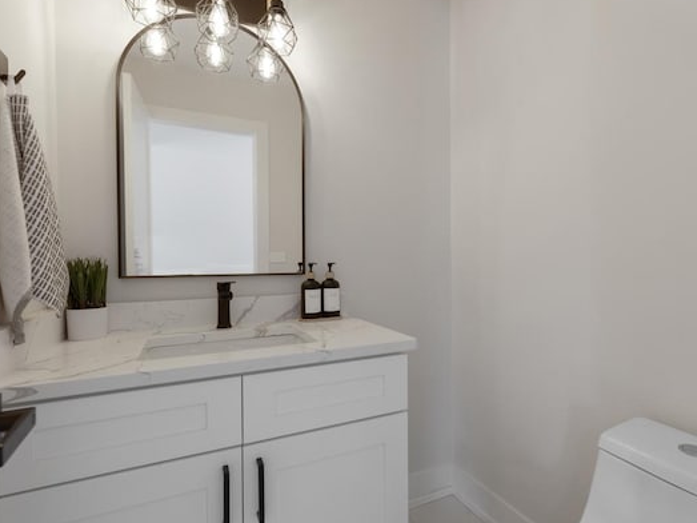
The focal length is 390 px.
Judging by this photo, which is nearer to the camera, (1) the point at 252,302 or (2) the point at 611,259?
(2) the point at 611,259

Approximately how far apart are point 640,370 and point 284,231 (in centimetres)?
129

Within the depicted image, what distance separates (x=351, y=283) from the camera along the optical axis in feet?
5.65

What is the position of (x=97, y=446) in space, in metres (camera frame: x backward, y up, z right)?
(-0.89, -0.40, -0.54)

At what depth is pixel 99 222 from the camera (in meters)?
1.37

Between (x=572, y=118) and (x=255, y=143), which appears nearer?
(x=572, y=118)

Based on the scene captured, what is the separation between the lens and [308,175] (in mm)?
1643

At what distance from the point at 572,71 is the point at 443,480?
71.6 inches

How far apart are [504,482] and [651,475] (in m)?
0.83

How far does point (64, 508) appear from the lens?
34.3 inches

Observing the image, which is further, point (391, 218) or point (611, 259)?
point (391, 218)

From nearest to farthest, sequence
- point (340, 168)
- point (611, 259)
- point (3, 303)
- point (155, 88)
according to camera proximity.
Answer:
1. point (3, 303)
2. point (611, 259)
3. point (155, 88)
4. point (340, 168)

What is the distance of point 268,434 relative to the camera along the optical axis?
40.8 inches

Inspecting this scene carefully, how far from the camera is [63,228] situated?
4.35ft

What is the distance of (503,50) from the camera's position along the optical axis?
5.20ft

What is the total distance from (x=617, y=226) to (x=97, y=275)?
5.28ft

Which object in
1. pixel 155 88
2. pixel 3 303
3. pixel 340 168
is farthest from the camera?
pixel 340 168

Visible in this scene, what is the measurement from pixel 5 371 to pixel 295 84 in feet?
4.19

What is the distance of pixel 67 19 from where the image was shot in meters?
1.32

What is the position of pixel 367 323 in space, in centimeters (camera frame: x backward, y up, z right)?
(-151, -24, 8)

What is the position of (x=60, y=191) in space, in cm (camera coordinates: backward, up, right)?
(-132, 22, -91)

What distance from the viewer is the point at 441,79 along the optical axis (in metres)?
1.89

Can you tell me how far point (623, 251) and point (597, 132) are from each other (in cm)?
39
